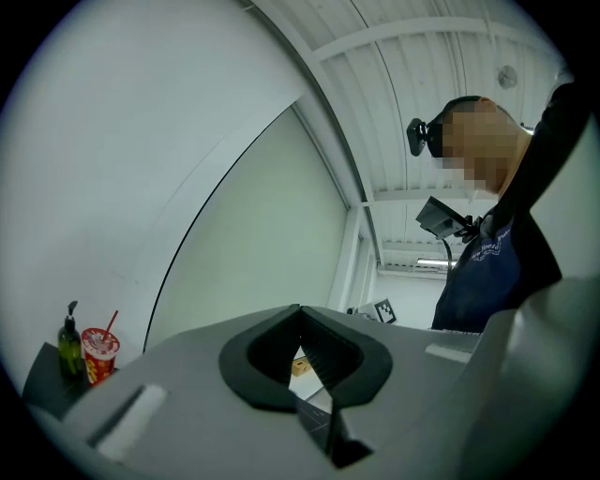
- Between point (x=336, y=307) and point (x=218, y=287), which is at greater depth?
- point (x=336, y=307)
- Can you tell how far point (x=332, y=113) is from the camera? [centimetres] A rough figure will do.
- 105 cm
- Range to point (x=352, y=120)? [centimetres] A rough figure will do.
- 110 cm
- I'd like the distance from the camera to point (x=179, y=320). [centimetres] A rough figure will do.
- 42 cm
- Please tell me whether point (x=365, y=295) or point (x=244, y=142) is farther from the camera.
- point (x=365, y=295)
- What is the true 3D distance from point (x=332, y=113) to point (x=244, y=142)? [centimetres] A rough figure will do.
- 109 cm
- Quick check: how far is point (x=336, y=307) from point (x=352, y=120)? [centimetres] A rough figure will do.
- 193 cm
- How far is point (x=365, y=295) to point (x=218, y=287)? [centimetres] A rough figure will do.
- 303 cm
